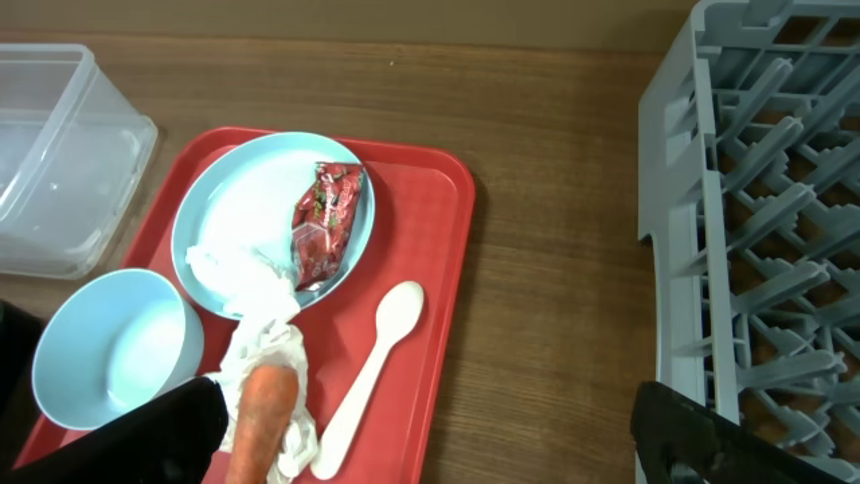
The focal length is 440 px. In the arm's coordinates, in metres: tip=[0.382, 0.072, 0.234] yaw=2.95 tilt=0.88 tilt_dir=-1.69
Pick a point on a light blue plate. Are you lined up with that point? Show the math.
Light blue plate: pixel (237, 207)
Spot straight below the gripper: (453, 433)
Gap right in the picture ≈ -0.200 m
Gap up in the picture ≈ 0.192 m
Picture right, in the arm's axes = (cos(yaw), sin(yaw)) = (cos(2.95), sin(2.95)) = (-0.982, 0.190)
Picture up, in the arm's axes = (-sin(yaw), cos(yaw)) = (-0.190, -0.982)
Move = gap right · picture right + gap up · picture up = -0.200 · (-0.982, 0.190) + 0.192 · (-0.190, -0.982) = (0.160, -0.227) m
New position = tip + move = (0.382, 0.072) + (0.160, -0.227) = (0.542, -0.155) m
Length of the move = √(0.160² + (-0.227)²) = 0.278 m
Lined up (within 0.02 m)? 0.278 ≥ 0.02, so no
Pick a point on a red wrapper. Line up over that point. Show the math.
Red wrapper: pixel (324, 217)
Spot straight below the gripper: (453, 433)
Gap right in the picture ≈ -0.107 m
Gap up in the picture ≈ 0.170 m
Picture right, in the arm's axes = (cos(yaw), sin(yaw)) = (cos(2.95), sin(2.95)) = (-0.982, 0.190)
Picture up, in the arm's axes = (-sin(yaw), cos(yaw)) = (-0.190, -0.982)
Move = gap right · picture right + gap up · picture up = -0.107 · (-0.982, 0.190) + 0.170 · (-0.190, -0.982) = (0.073, -0.187) m
New position = tip + move = (0.382, 0.072) + (0.073, -0.187) = (0.455, -0.115) m
Length of the move = √(0.073² + (-0.187)²) = 0.201 m
Lined up already (within 0.02 m)? 0.201 ≥ 0.02, so no
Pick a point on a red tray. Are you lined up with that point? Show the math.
Red tray: pixel (422, 179)
Spot straight below the gripper: (453, 433)
Gap right in the picture ≈ -0.024 m
Gap up in the picture ≈ 0.213 m
Picture right, in the arm's axes = (cos(yaw), sin(yaw)) = (cos(2.95), sin(2.95)) = (-0.982, 0.190)
Picture up, in the arm's axes = (-sin(yaw), cos(yaw)) = (-0.190, -0.982)
Move = gap right · picture right + gap up · picture up = -0.024 · (-0.982, 0.190) + 0.213 · (-0.190, -0.982) = (-0.017, -0.214) m
New position = tip + move = (0.382, 0.072) + (-0.017, -0.214) = (0.365, -0.142) m
Length of the move = √((-0.017)² + (-0.214)²) = 0.215 m
Lined up (within 0.02 m)? 0.215 ≥ 0.02, so no
